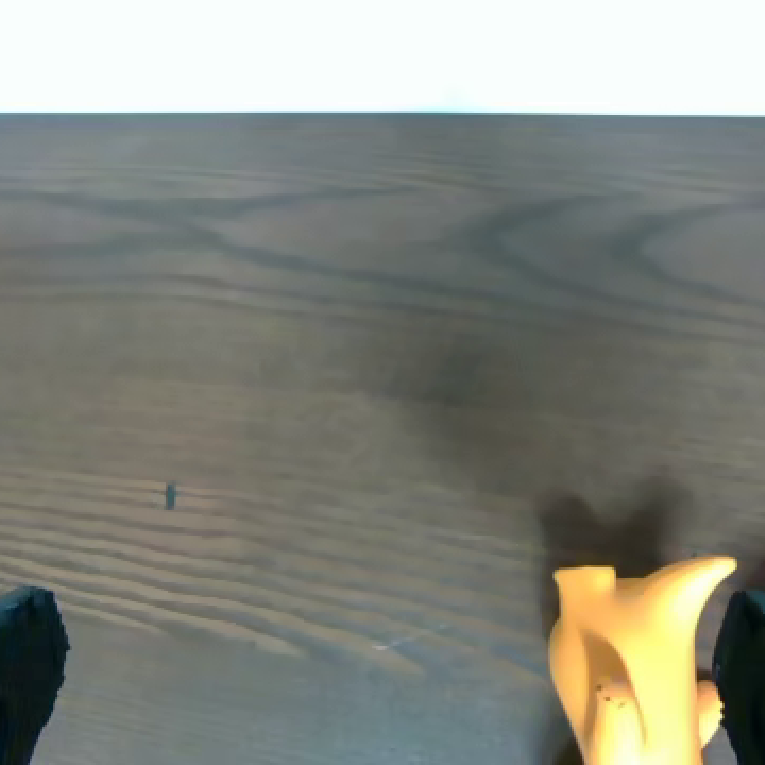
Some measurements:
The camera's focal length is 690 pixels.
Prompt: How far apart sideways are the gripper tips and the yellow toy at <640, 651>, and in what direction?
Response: 0.104 m right.

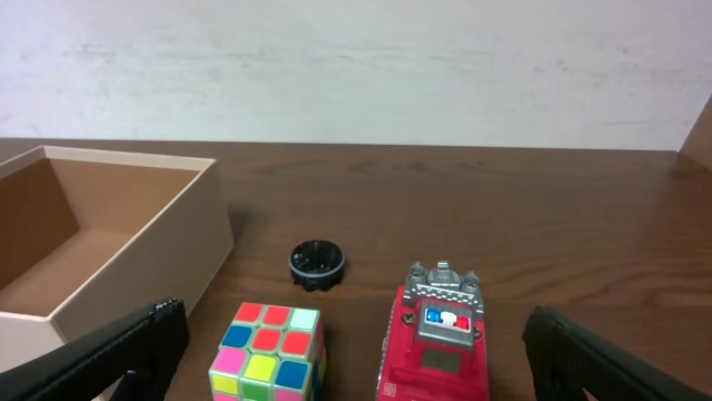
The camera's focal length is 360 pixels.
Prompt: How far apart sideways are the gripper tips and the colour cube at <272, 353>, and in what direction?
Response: 0.048 m left.

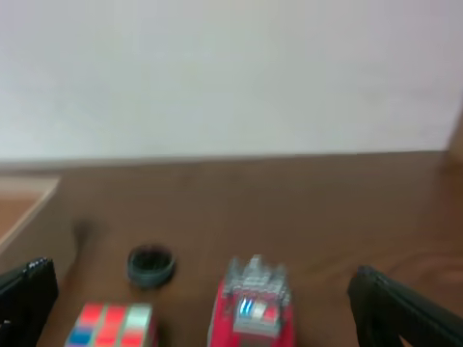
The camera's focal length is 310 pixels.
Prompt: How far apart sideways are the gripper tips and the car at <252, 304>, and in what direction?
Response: 0.036 m right.

